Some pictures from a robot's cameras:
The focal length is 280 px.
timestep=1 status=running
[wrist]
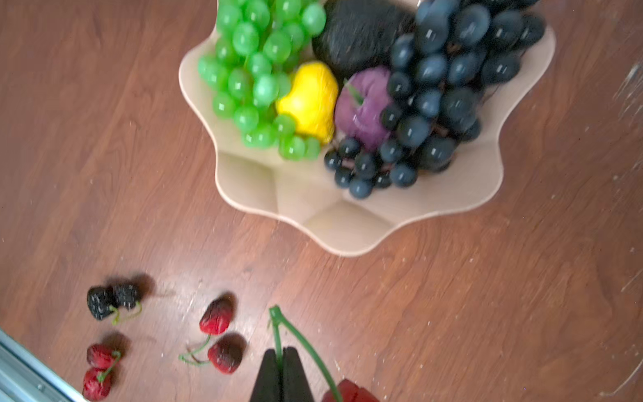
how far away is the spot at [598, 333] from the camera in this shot About 26.3 centimeters.
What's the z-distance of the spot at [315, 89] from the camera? It's about 21.6 centimeters away.
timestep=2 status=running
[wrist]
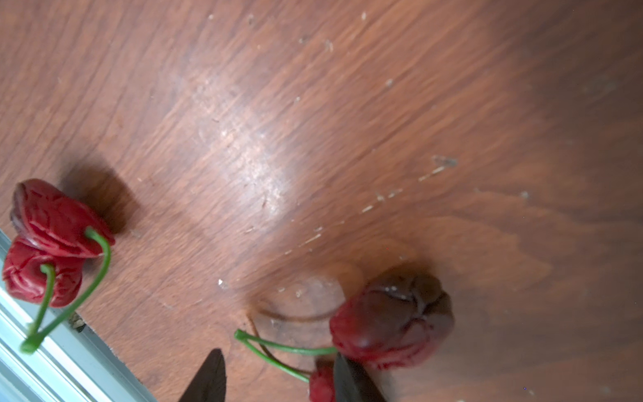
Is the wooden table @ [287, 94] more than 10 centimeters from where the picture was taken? Nope
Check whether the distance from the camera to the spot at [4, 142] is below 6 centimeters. Nope
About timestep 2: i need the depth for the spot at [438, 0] Approximately 6.6 centimeters.
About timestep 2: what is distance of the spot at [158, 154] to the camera Around 8.7 centimeters.
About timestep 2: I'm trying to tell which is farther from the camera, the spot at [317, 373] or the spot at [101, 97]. I'd go with the spot at [317, 373].
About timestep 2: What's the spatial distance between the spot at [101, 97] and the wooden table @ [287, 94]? About 6.3 centimeters.
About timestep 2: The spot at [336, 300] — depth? 9.7 centimeters, roughly.
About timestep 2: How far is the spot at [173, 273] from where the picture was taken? Its depth is about 10.4 centimeters.
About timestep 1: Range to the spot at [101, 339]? Estimated at 26.5 centimeters.
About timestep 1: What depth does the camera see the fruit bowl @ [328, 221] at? I'd say 21.6 centimeters.
